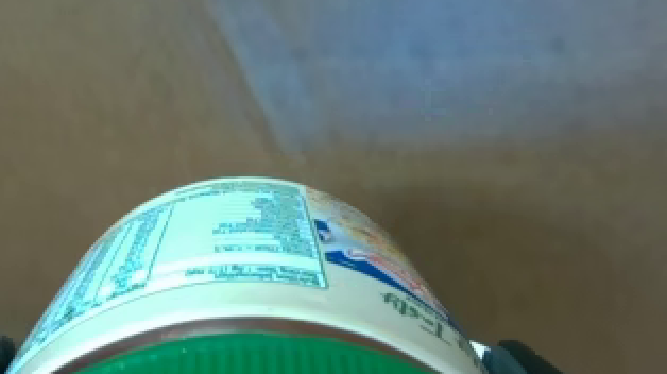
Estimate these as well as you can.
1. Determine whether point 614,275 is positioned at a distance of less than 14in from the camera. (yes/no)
Yes
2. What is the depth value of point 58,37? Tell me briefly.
It's about 7.4in away.
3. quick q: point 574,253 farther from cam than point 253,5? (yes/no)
Yes
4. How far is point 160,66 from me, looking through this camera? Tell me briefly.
The camera is 7.2in from point 160,66.
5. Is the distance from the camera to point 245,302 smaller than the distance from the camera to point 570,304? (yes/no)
Yes
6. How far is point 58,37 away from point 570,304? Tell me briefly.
Approximately 6.5in.
